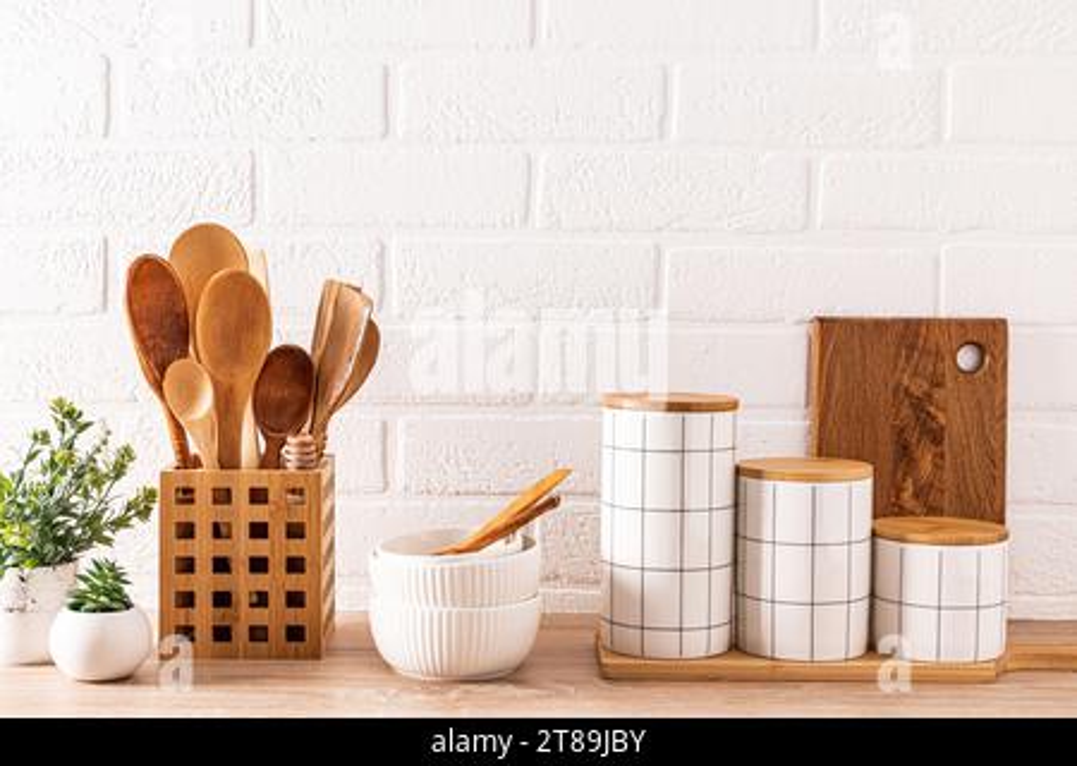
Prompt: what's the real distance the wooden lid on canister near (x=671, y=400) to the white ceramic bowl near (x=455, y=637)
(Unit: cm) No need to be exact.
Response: ~24 cm

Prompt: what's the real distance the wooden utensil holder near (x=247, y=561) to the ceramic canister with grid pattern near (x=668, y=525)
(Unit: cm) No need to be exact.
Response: ~32 cm

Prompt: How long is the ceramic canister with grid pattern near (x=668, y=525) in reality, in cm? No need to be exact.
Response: ~20 cm

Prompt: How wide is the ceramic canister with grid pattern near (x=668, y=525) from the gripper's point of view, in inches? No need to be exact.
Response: ~4 in

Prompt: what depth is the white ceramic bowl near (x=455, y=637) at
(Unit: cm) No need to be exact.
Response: ~150 cm

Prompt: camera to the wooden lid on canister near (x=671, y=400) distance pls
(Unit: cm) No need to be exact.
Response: ~154 cm

